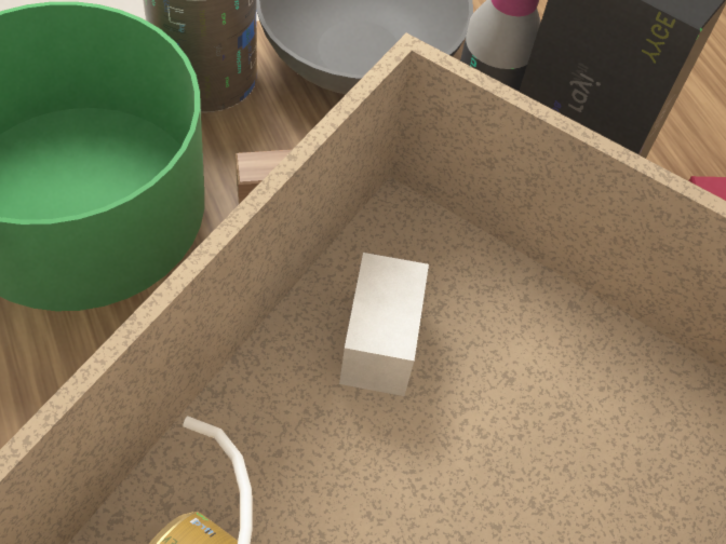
Question: Which is the far one, the bowl located at [355, 34] or pixel [272, 189]?
Answer: The bowl located at [355, 34]

Question: Distance of the pot located at [44, 152] from the lens?
Answer: About 25.1 inches

Question: Which one is less deep in the scene, pixel [497, 536] or pixel [427, 16]?
Answer: Pixel [497, 536]

